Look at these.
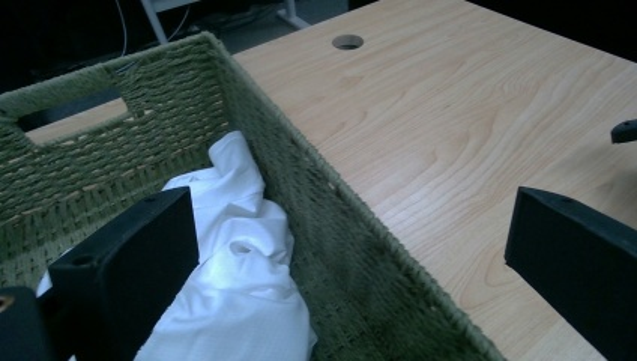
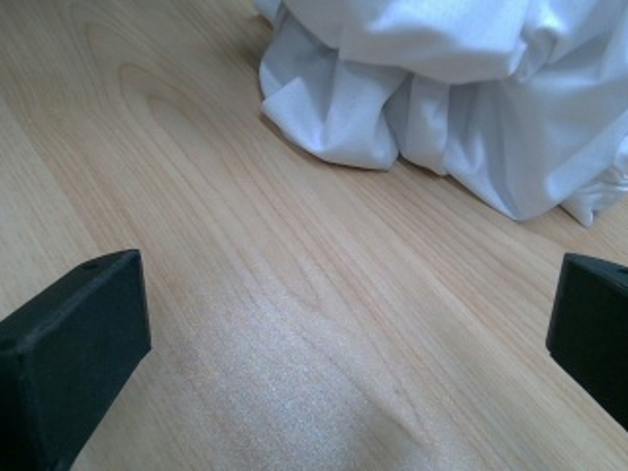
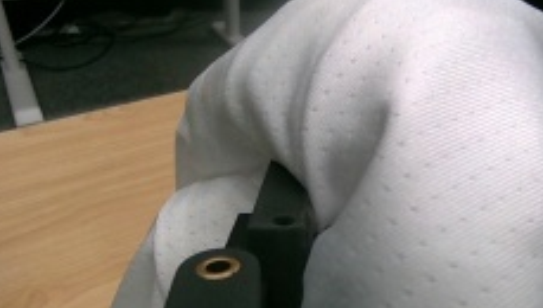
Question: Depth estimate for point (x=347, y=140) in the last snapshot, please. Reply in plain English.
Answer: Measured from the camera, point (x=347, y=140) in the last snapshot is 0.079 m away.

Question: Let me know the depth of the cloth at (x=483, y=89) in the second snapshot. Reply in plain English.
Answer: The z-distance from the camera to the cloth at (x=483, y=89) in the second snapshot is 0.170 m.

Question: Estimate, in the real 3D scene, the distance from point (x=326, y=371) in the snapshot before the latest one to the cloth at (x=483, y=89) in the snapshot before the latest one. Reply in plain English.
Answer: Point (x=326, y=371) in the snapshot before the latest one and the cloth at (x=483, y=89) in the snapshot before the latest one sit about 0.126 m from each other.

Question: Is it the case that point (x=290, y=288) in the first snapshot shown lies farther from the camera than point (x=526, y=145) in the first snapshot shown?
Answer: no

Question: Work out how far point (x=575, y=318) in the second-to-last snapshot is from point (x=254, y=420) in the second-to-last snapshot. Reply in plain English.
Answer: The real-world distance between point (x=575, y=318) in the second-to-last snapshot and point (x=254, y=420) in the second-to-last snapshot is approximately 0.074 m.

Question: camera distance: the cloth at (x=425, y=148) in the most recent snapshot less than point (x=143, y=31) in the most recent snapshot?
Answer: yes

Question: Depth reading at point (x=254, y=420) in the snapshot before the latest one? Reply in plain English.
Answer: The range from the camera to point (x=254, y=420) in the snapshot before the latest one is 0.103 m.

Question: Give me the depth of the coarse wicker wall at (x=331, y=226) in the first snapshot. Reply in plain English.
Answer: The z-distance from the camera to the coarse wicker wall at (x=331, y=226) in the first snapshot is 0.209 m.

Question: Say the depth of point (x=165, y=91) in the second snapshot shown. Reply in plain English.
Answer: In camera coordinates, point (x=165, y=91) in the second snapshot shown has a depth of 0.167 m.

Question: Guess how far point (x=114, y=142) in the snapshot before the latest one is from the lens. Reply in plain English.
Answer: The distance from the camera to point (x=114, y=142) in the snapshot before the latest one is 0.143 m.

